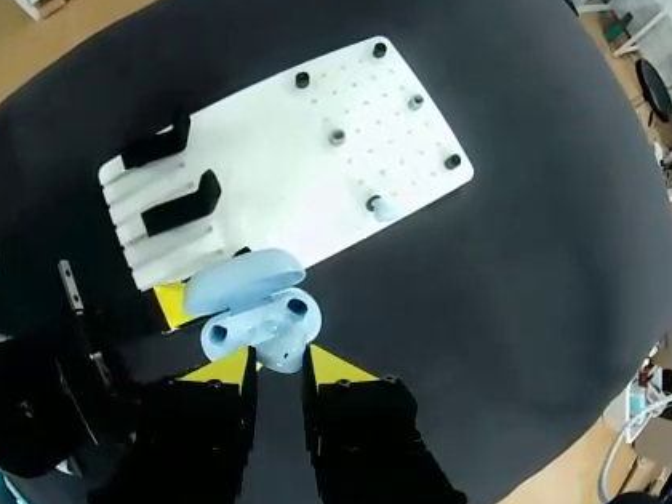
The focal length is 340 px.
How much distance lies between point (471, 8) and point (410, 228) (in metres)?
0.279

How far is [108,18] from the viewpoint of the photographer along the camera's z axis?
3.204ft

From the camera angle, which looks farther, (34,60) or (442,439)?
(34,60)

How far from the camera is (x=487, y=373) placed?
270 millimetres

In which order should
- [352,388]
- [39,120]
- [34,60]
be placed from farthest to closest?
[34,60] → [39,120] → [352,388]

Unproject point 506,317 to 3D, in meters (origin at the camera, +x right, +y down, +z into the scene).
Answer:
(0.154, 0.060, 0.275)

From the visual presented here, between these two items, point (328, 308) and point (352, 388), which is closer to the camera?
point (352, 388)

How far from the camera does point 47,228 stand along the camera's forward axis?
0.776ft

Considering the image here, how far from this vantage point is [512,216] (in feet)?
0.922

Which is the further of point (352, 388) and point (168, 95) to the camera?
point (168, 95)

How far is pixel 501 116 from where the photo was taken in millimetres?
288

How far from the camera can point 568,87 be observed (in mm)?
303

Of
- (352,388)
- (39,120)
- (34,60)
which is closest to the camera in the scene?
(352,388)

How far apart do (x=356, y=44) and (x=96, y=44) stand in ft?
0.941

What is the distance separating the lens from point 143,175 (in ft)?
0.805

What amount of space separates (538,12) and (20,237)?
68.3cm

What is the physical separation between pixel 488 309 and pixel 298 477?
0.719 feet

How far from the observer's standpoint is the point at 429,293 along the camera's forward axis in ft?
0.882

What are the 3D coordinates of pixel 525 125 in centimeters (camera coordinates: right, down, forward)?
(19.8, -12.3, 29.0)

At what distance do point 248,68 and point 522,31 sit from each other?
1.083 ft

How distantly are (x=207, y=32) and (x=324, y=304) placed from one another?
280 mm

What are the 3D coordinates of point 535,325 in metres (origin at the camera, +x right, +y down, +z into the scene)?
(0.191, 0.072, 0.277)

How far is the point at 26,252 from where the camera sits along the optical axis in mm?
232
